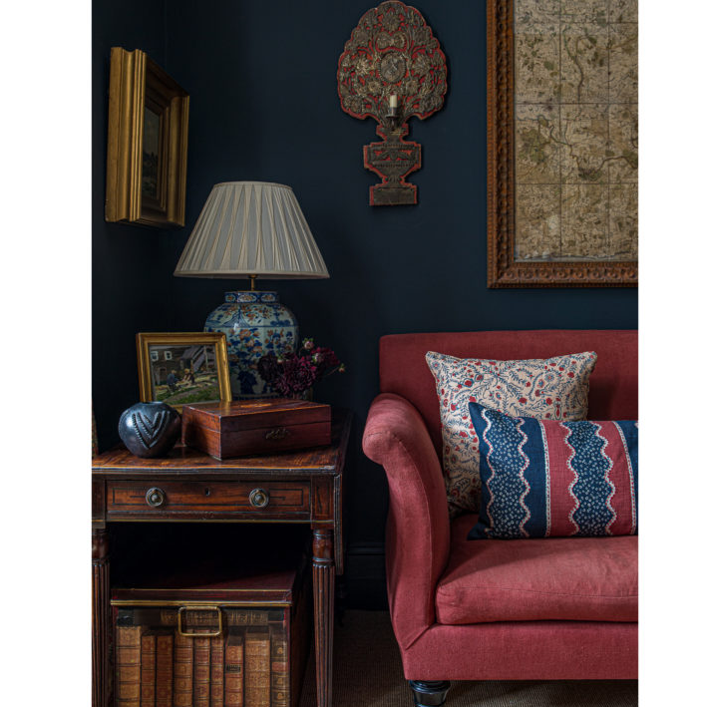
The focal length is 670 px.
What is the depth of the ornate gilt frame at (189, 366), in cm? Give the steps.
Endpoints: (137, 371), (229, 371)
Actual size ≈ 23.9 cm
Apparent size = 229 - 137 = 92 px
Distance from the camera = focal length · actual size / apparent size = 670 · 23.9 / 92 = 174.1 cm
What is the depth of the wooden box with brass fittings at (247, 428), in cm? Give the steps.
Endpoints: (182, 433), (331, 422)
Actual size ≈ 34.3 cm
Apparent size = √((331 - 182)² + (433 - 422)²) = 149 px
Distance from the camera = focal length · actual size / apparent size = 670 · 34.3 / 149 = 154.2 cm
